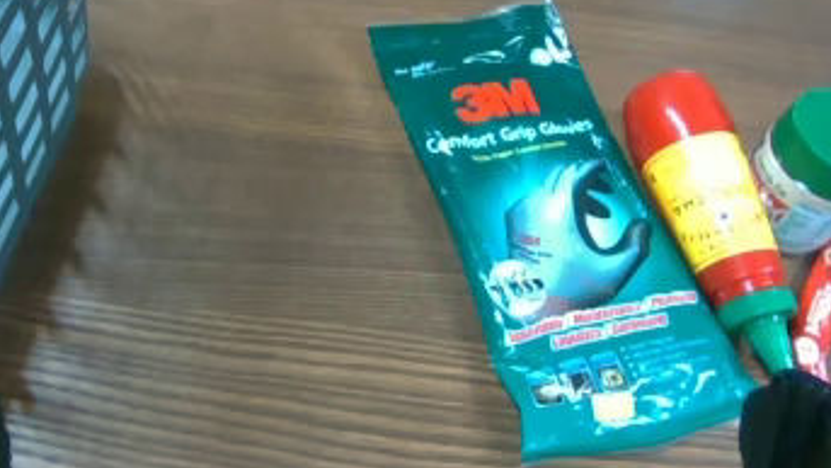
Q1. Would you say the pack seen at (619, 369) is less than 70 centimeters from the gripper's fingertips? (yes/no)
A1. yes

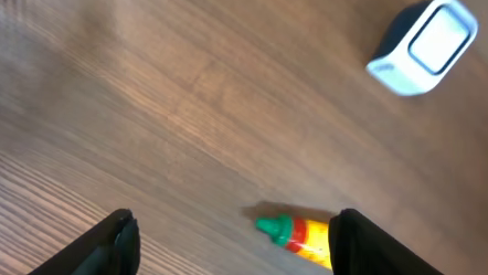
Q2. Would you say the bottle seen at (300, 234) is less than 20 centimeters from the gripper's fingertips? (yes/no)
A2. no

